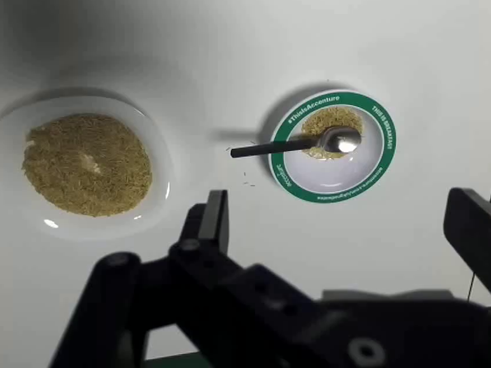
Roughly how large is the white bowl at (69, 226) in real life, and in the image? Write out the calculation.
Real size ≈ 20.9 cm
Opposite edges: (3, 185), (167, 150)
Apparent size = √((167 - 3)² + (185 - 150)²) = 168 px
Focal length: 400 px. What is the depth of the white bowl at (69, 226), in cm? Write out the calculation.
Depth = focal length × real size / apparent size = 400 × 20.9 / 168 = 49.8 cm
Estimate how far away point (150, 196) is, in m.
0.55
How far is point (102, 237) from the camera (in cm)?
55.3
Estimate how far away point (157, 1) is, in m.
0.44
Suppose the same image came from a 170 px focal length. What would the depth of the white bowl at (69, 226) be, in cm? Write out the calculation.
Depth = focal length × real size / apparent size = 170 × 20.9 / 168 = 21.1 cm
